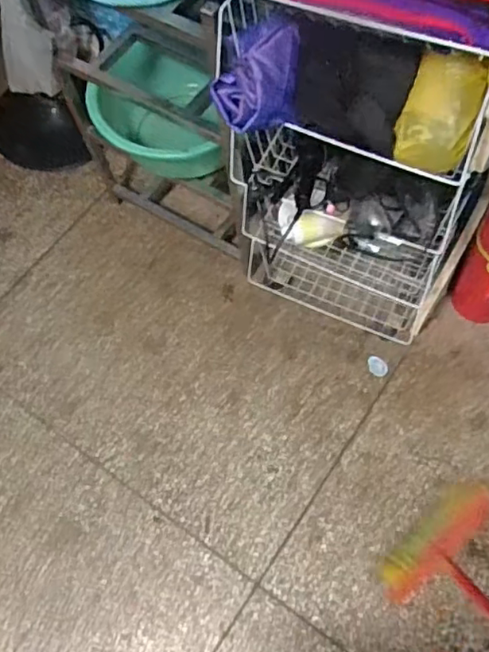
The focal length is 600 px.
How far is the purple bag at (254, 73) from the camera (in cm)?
86.2
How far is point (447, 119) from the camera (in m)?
0.746
